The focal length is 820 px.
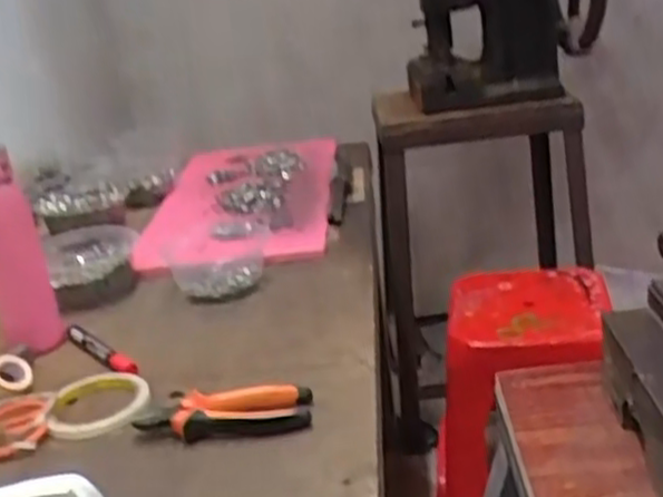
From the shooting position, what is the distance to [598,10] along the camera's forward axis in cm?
157.5

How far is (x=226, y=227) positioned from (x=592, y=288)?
68.5cm

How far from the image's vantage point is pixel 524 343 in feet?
4.446

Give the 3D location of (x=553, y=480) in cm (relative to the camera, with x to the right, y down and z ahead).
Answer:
(17.6, 18.5, 64.7)

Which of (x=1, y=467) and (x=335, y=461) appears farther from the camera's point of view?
(x=1, y=467)

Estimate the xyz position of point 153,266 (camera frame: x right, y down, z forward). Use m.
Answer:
(-0.223, 0.023, 1.047)

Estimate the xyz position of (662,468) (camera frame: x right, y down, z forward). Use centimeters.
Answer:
(23.9, 15.9, 58.4)

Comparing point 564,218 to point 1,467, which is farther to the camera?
point 564,218

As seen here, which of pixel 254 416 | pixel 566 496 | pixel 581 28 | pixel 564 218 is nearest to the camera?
pixel 566 496

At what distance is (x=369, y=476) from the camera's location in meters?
0.630

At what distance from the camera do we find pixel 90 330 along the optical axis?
0.906 meters

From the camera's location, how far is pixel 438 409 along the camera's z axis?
187.1 cm

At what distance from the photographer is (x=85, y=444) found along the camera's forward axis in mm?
726

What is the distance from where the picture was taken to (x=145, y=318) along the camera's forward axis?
0.947 m

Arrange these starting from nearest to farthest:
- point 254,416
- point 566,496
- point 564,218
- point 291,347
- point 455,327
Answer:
point 566,496 < point 254,416 < point 291,347 < point 455,327 < point 564,218

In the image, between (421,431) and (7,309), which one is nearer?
(7,309)

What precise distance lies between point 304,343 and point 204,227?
0.341 m

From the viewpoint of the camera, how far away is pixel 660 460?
0.587 meters

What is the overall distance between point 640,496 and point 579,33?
1.307 meters

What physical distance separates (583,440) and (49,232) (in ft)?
2.546

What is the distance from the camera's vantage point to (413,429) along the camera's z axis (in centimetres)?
184.7

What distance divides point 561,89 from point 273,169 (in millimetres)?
654

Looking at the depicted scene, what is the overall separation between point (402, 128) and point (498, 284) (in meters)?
0.375
